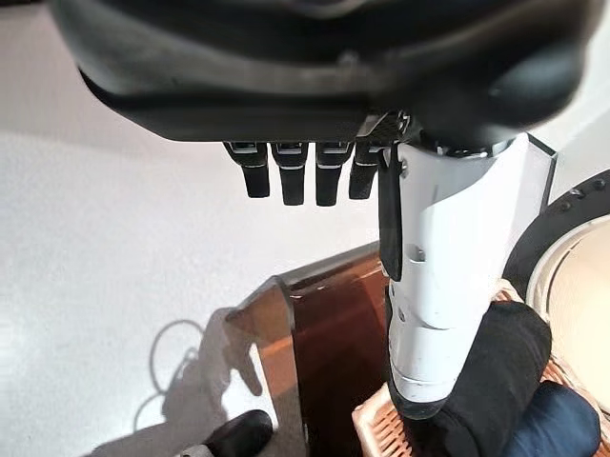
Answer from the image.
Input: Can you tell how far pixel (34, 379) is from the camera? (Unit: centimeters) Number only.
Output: 46.0
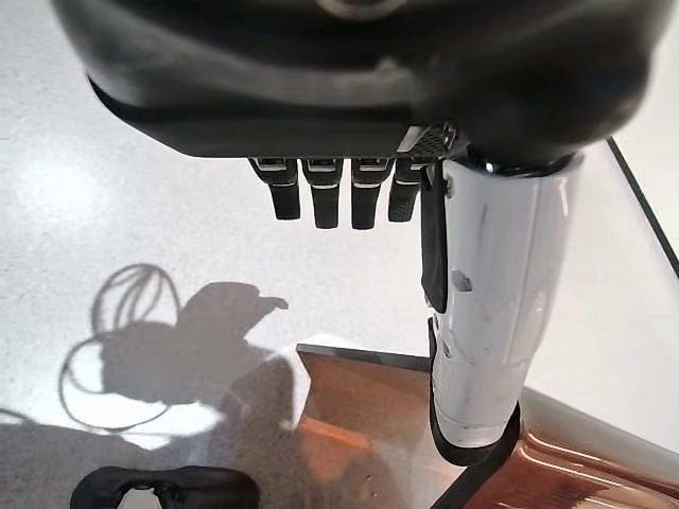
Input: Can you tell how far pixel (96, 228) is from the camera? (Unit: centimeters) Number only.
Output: 41.6
